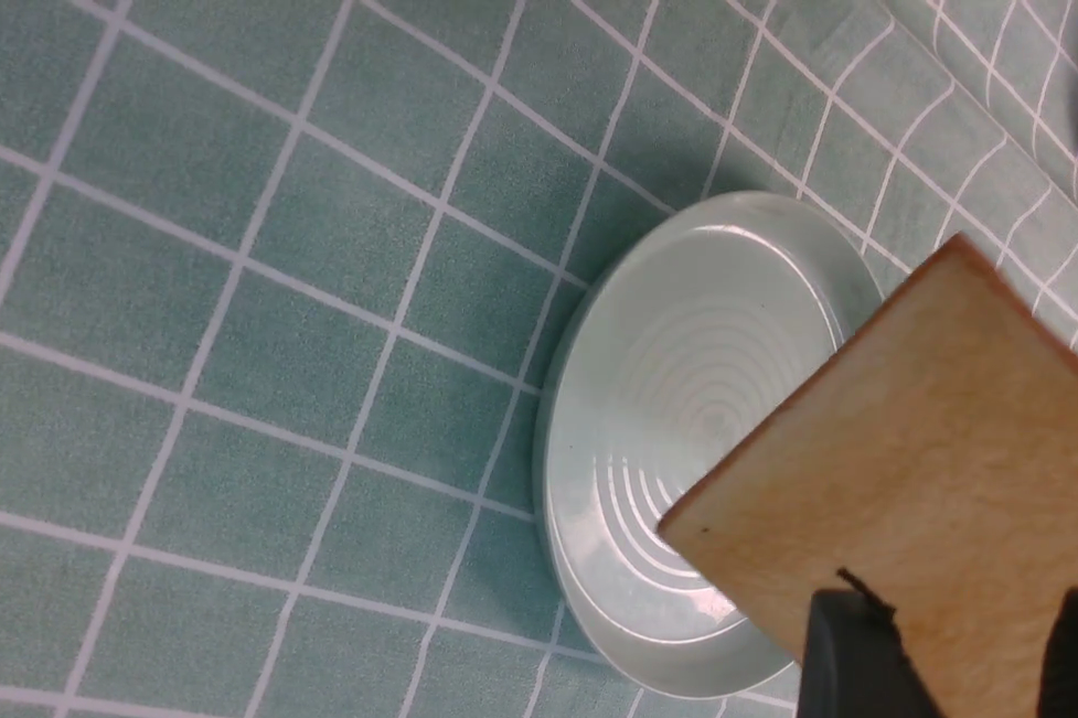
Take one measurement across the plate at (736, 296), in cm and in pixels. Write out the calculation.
Physical size: about 17.1 cm
Edges: (629, 676), (751, 193)
Size in the image = sqrt((751 - 629)^2 + (676 - 193)^2) = 498 px
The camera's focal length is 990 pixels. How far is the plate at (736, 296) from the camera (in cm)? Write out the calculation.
Distance = focal length * physical size / size in the image = 990 * 17.1 / 498 = 34.0 cm
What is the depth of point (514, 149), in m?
0.30
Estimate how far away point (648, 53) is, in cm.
33.4
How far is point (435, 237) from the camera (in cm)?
28.9
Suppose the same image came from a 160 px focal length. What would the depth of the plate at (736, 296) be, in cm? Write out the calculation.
Distance = focal length * physical size / size in the image = 160 * 17.1 / 498 = 5.5 cm
